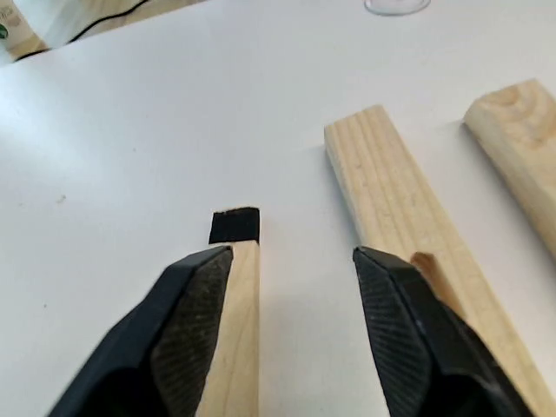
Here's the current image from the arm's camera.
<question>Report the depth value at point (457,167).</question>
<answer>approximately 15.6 cm</answer>
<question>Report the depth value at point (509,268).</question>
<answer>approximately 12.3 cm</answer>
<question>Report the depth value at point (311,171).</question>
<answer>approximately 17.3 cm</answer>
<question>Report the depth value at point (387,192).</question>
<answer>approximately 13.7 cm</answer>
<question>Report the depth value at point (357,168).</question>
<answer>approximately 14.7 cm</answer>
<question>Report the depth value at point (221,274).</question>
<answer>approximately 8.8 cm</answer>
